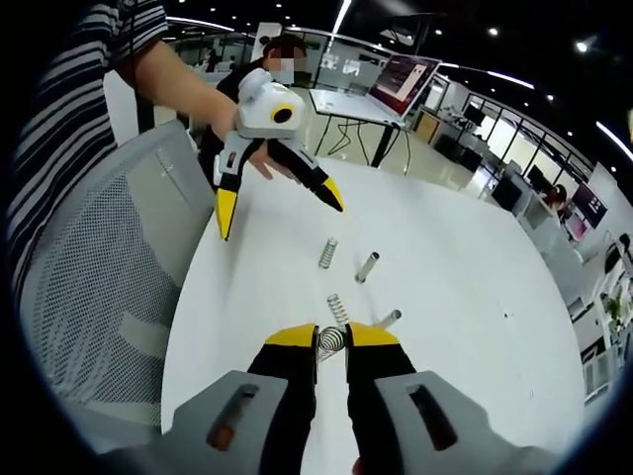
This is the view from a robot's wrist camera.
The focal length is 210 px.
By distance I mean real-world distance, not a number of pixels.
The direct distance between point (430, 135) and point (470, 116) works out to 126.4 cm.
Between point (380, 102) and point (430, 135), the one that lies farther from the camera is point (430, 135).
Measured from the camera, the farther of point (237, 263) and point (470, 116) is point (470, 116).
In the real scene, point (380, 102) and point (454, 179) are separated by 339.4 cm, point to point.
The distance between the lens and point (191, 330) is 18.9 cm.
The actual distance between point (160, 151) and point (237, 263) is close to 20.5 cm.
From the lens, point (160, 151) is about 21.6 cm away.
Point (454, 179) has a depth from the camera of 318.8 cm.
